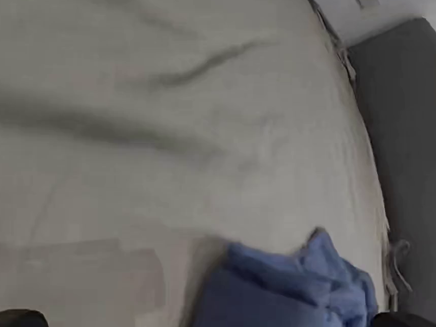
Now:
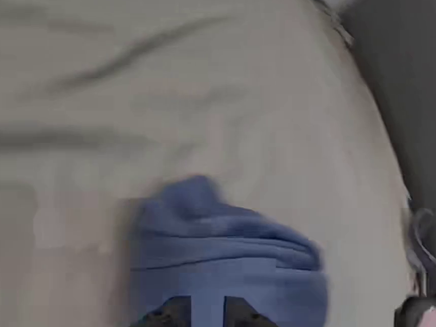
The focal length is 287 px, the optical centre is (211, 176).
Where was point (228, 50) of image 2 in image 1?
[273, 75]
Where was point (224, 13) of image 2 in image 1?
[267, 36]
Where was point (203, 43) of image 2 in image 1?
[255, 64]
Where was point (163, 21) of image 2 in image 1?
[225, 34]
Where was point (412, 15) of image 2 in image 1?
[417, 63]
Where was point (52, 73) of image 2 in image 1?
[139, 66]
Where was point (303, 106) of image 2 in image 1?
[323, 138]
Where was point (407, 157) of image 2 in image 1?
[392, 196]
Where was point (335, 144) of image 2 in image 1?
[343, 177]
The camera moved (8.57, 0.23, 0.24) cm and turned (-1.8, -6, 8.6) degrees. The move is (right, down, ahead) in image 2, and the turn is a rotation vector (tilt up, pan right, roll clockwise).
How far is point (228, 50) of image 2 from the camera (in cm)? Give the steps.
In image 1: (273, 75)
Lens distortion: too large to triangulate
Estimated depth: about 39.4 cm
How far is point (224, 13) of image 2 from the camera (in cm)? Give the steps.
In image 1: (267, 36)
Lens distortion: too large to triangulate
Estimated depth: about 44.1 cm
